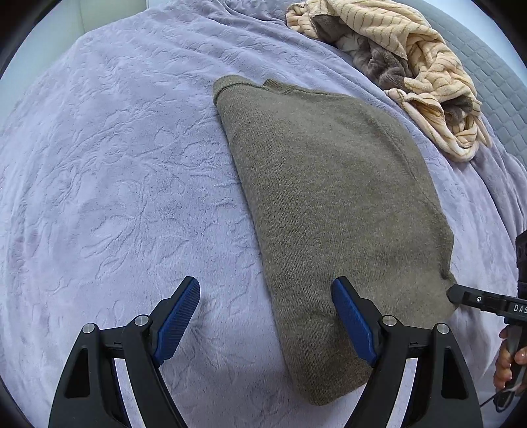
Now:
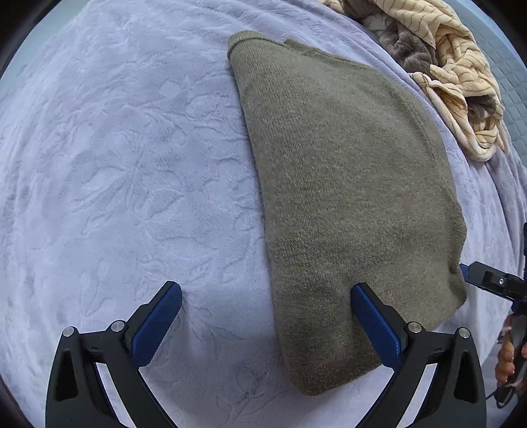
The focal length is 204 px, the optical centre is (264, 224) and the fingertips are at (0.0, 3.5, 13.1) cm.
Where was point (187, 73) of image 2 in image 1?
[178, 121]
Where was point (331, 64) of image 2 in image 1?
[309, 100]
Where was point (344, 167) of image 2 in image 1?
[326, 205]
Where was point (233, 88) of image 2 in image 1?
[222, 134]
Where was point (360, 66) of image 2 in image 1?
[337, 97]
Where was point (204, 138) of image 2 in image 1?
[200, 186]
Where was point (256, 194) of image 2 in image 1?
[252, 233]
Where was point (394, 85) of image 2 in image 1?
[370, 110]
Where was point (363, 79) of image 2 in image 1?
[340, 110]
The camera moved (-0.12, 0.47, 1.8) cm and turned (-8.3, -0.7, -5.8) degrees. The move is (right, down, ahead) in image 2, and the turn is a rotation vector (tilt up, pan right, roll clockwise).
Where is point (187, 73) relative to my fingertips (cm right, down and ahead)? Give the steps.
In image 1: (178, 121)
Lens distortion: too large to triangulate
Depth ≈ 14.7 cm
Right of the camera ≈ -7.4 cm
Down from the camera ≈ -14.8 cm
Offset = (right, down, depth) - fingertips = (-7.4, -14.8, 14.7) - (0.0, 3.5, 13.1) = (-7.4, -18.3, 1.6) cm
Between the fingers? no
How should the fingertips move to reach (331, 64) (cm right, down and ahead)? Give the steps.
In image 1: (309, 100)
Lens distortion: too large to triangulate
Depth ≈ 14.6 cm
Right of the camera ≈ 6.6 cm
Down from the camera ≈ -15.7 cm
Offset = (right, down, depth) - fingertips = (6.6, -15.7, 14.6) - (0.0, 3.5, 13.1) = (6.6, -19.2, 1.5) cm
Between the fingers? no
